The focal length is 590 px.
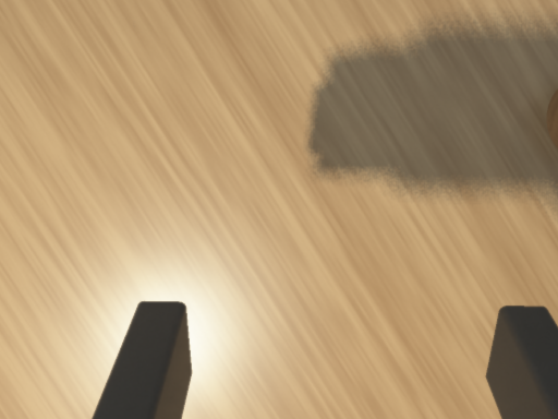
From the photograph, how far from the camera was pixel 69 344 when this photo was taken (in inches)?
10.34

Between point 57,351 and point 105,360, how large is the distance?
0.021 m

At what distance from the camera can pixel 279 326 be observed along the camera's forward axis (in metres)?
0.259

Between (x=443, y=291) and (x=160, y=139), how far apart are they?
139mm

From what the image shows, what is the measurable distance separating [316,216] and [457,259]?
6.4 centimetres

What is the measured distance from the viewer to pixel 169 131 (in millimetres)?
254

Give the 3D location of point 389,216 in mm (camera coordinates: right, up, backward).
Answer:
(48, -3, -254)

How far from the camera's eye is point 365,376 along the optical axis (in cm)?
26.0

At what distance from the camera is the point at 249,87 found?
0.826 feet

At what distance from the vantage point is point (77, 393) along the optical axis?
26.4 cm

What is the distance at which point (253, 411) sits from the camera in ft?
0.861

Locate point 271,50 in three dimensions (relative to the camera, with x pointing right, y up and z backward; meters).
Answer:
(-0.003, 0.068, -0.250)

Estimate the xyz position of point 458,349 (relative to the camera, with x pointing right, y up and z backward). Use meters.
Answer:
(0.079, -0.061, -0.258)

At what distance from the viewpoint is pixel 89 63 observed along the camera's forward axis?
0.253 metres

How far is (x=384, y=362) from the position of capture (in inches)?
10.20
